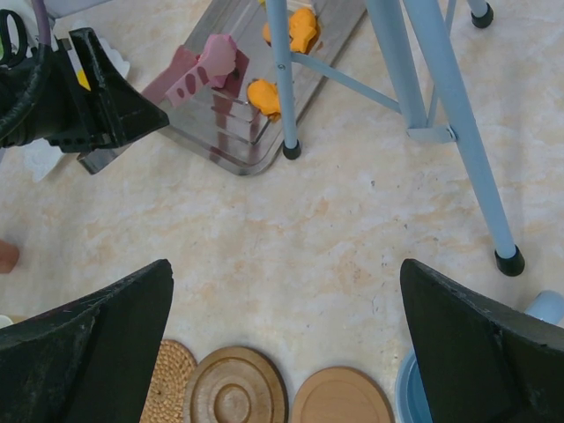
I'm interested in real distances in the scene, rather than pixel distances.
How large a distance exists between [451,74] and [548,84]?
0.731 feet

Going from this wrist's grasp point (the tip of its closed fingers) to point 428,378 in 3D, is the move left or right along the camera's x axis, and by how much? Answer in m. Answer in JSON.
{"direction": "right", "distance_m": 0.045}

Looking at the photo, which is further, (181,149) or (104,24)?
(104,24)

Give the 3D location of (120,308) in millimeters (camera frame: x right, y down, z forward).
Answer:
(-43, 26, 103)

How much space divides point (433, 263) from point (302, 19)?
0.333 m

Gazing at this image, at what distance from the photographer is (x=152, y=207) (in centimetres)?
51.5

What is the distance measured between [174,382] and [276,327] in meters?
0.130

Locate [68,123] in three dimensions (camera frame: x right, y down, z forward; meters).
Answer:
(-0.183, -0.075, 0.333)

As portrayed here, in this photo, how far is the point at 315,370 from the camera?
0.348m

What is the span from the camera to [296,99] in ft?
1.502

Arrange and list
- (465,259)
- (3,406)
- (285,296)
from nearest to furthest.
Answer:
(3,406) → (465,259) → (285,296)

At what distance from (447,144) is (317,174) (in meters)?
0.134

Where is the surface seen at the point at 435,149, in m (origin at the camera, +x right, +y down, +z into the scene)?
(0.149, -0.060, 0.362)

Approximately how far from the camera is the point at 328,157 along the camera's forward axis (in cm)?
41.4

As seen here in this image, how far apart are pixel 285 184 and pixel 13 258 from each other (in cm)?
47.6

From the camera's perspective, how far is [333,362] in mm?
343

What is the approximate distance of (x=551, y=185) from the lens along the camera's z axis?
0.306 meters

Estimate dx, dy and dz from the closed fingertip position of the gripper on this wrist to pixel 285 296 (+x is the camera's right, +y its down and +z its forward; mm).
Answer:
(2, 65, 237)

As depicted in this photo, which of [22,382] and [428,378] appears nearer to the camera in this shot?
[22,382]

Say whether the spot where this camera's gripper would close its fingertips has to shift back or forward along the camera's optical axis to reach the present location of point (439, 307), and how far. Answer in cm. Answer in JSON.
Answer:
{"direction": "back", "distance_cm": 4.0}

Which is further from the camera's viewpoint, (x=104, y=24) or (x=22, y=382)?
(x=104, y=24)

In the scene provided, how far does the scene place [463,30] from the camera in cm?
38.7

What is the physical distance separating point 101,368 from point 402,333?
282 mm

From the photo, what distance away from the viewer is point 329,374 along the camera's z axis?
0.335m

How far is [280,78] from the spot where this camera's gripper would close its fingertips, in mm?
195

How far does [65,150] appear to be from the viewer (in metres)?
0.367

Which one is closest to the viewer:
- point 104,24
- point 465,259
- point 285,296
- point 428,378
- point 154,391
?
point 428,378
